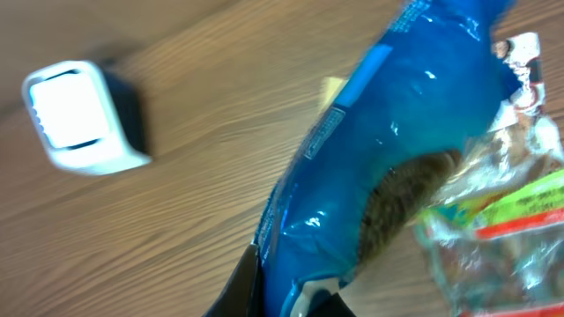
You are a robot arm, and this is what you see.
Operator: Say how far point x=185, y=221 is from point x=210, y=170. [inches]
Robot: 2.8
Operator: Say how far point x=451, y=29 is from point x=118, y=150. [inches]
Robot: 13.2
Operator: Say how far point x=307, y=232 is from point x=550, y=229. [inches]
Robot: 9.3
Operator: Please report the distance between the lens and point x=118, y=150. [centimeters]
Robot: 32.5
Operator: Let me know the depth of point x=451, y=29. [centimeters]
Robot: 10.0
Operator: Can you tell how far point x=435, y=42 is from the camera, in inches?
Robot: 3.9
